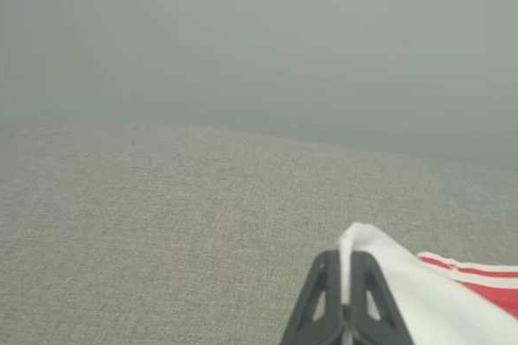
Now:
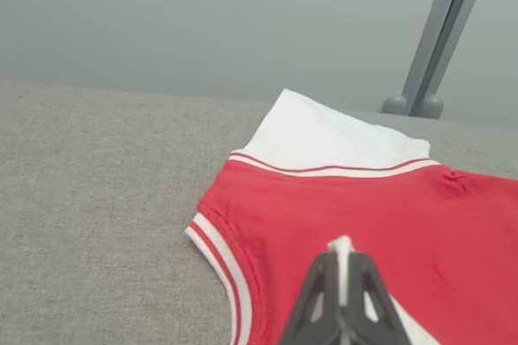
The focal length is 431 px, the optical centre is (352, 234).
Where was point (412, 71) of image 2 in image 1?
out of view
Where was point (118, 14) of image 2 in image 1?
[282, 84]
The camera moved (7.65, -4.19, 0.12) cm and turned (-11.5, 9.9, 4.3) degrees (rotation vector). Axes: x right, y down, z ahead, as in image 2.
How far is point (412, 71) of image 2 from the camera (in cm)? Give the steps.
Match in image 1: out of view, so can't triangulate
Depth ≈ 69.3 cm
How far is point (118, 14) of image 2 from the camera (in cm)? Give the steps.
Match in image 1: (282, 84)
Lens distortion: too large to triangulate
Depth ≈ 55.1 cm
